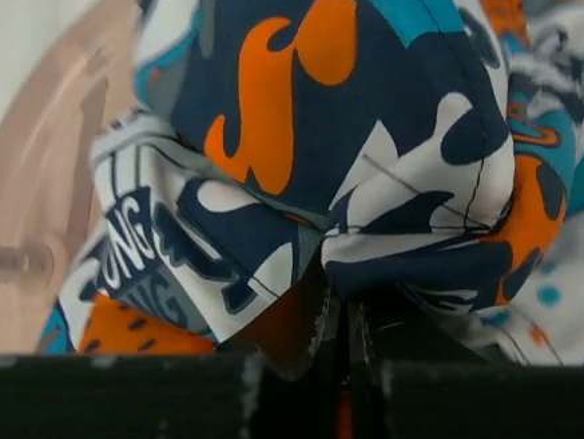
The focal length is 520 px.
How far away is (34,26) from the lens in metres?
0.546

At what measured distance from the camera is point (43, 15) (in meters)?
0.539

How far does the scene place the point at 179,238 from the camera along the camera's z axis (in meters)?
0.143

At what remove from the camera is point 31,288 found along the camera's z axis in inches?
12.33

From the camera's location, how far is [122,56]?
319mm

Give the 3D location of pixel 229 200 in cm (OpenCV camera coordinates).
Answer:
(-1.6, -0.5, 13.7)

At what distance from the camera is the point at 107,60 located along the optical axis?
0.320m

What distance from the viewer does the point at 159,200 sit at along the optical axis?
0.146 metres

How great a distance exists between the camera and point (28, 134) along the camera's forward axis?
0.312 m

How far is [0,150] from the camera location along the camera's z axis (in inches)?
12.06
